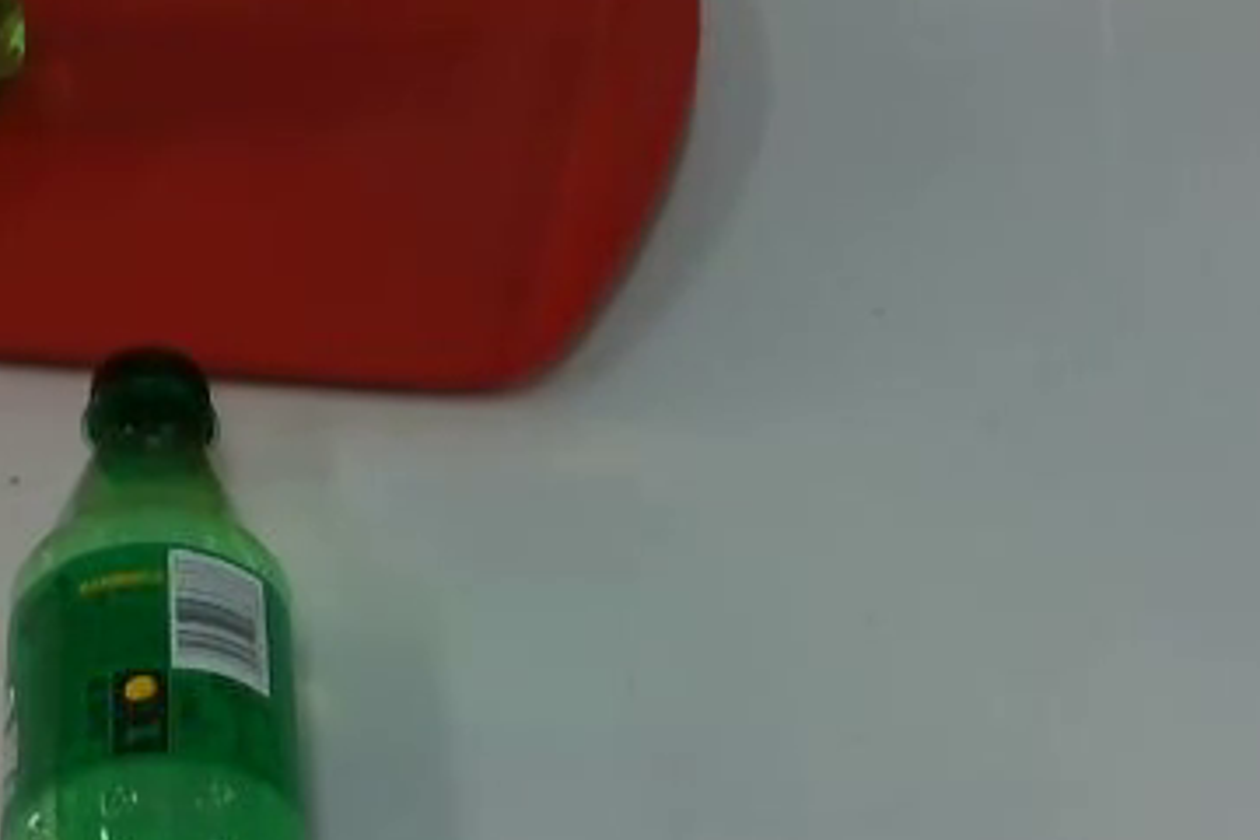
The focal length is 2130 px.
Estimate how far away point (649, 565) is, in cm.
53.4
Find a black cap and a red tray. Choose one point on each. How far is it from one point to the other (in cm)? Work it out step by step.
Black cap: at (145, 393), depth: about 51.6 cm
Red tray: at (341, 120), depth: about 64.9 cm
Difference in the image plane: about 10.4 cm
Depth difference = 64.9 - 51.6 = 13.3 cm
Distance = sqrt(difference in the image plane^2 + depth difference^2) = sqrt(10.4^2 + 13.3^2) = 16.9 cm
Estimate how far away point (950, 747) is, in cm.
49.5
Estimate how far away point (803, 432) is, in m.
0.564
